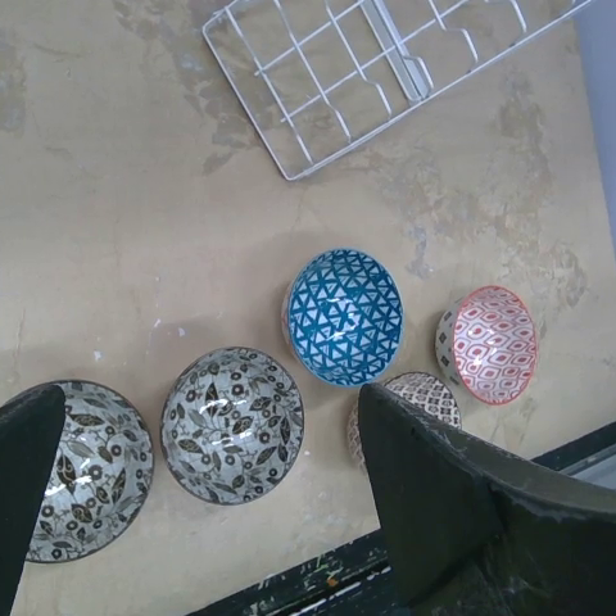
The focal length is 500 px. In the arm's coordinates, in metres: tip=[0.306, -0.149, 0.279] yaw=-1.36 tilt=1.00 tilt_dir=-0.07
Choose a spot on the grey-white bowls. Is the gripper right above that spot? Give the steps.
Grey-white bowls: at (232, 424)
Spot straight below the gripper: (89, 378)
Error right in the image ≈ 0.117 m
Error up in the image ≈ -0.038 m
Image right, in the arm's axes = (cos(yaw), sin(yaw)) = (cos(-1.36), sin(-1.36)) = (0.209, -0.978)
Image up, in the arm's axes = (-sin(yaw), cos(yaw)) = (0.978, 0.209)
Move = error right × image right + error up × image up = 0.117 × (0.209, -0.978) + (-0.038) × (0.978, 0.209) = (-0.013, -0.122) m
Goal = tip + move = (0.306, -0.149) + (-0.013, -0.122) = (0.293, -0.271) m
Length of the move = √((-0.013)² + (-0.122)²) = 0.123 m
Lined up (within 0.02 m)? 0.123 ≥ 0.02, so no
